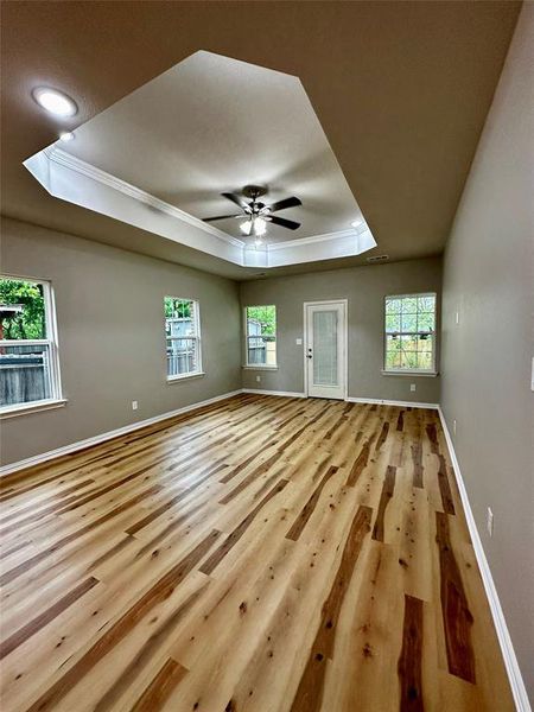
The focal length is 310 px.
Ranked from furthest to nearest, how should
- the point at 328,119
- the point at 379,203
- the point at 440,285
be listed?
1. the point at 440,285
2. the point at 379,203
3. the point at 328,119

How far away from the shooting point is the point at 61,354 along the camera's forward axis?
3.64m

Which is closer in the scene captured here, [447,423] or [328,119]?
[328,119]

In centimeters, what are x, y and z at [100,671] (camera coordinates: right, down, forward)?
(-68, 129, 126)

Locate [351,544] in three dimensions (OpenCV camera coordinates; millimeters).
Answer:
(548, 1214, 1989)

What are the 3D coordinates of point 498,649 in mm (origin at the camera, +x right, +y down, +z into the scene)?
(983, 1245, 1307)

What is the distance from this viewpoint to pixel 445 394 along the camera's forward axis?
4.20 m

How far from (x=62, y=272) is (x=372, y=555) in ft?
13.6

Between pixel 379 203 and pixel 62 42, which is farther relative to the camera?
pixel 379 203

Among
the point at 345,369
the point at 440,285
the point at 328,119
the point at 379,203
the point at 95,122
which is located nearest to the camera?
the point at 328,119

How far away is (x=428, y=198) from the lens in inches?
115

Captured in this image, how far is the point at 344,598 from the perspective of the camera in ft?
5.18

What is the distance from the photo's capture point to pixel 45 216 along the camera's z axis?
3.16m

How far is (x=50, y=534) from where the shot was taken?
216cm

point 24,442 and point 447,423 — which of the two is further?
point 447,423

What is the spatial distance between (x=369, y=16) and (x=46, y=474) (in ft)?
13.4

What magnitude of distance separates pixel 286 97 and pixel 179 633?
3.14 metres

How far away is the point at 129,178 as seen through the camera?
3.20 m

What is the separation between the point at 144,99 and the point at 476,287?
8.46 ft

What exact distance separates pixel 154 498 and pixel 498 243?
9.57 ft

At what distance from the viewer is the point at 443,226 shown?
3674 mm

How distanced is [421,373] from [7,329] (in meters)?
5.84

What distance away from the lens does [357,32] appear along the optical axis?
1.27 metres
